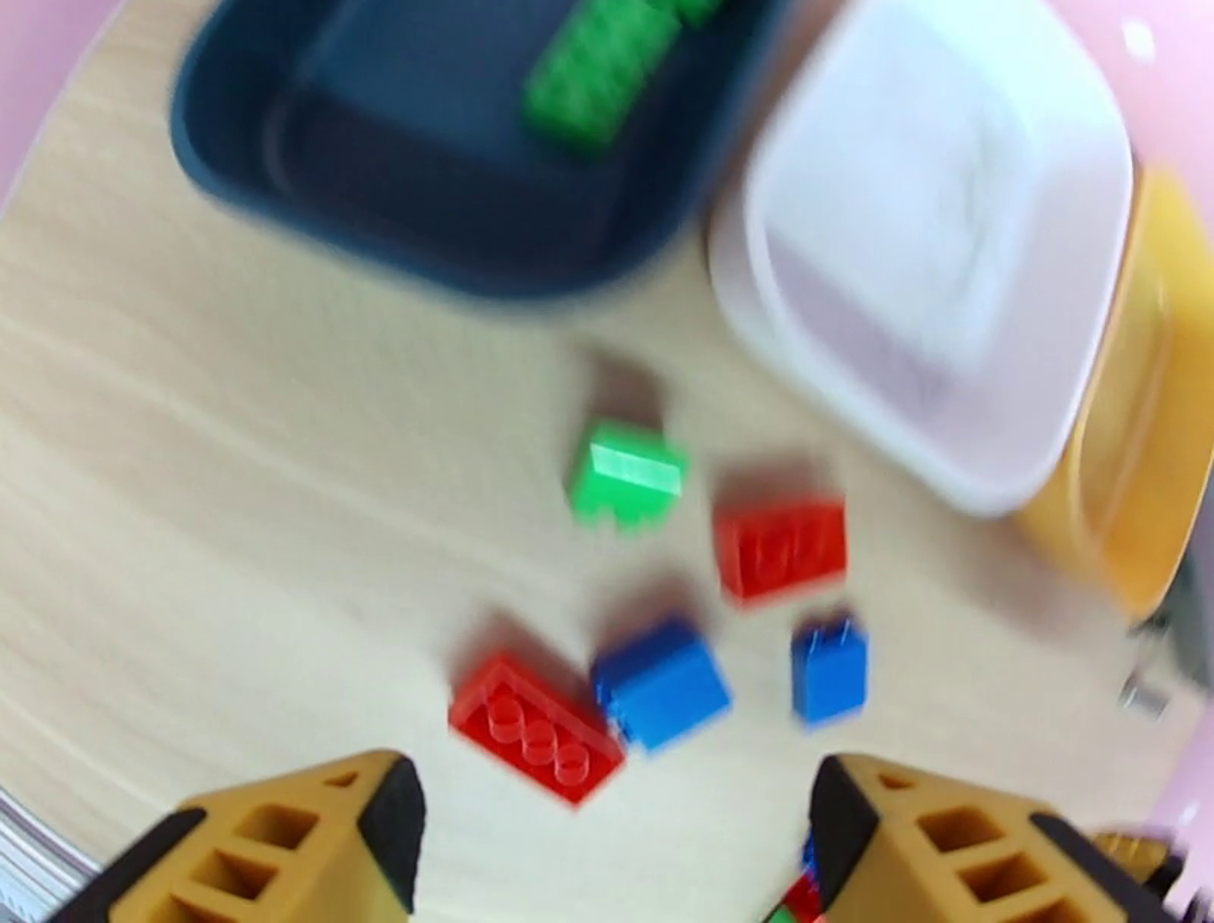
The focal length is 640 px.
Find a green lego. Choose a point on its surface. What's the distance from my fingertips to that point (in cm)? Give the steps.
Where the fingertips would meet: pixel (627, 787), depth ≈ 9.0 cm
Green lego: pixel (630, 472), depth ≈ 20.2 cm
Forward = object depth − fingertip depth = 20.2 − 9.0 = 11.2 cm
Right of the fingertips ≈ 0.3 cm
Down from the fingertips ≈ -4.9 cm
Total distance = √(forward² + right² + down²) = √(11.2² + 0.3² + (-4.9)²) = 12.2 cm
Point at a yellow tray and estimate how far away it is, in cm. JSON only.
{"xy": [1114, 510], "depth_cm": 29.7}
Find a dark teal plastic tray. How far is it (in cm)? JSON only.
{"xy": [360, 123], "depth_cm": 18.9}
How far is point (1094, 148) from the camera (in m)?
0.218
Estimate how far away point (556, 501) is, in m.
0.228
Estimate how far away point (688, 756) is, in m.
0.258
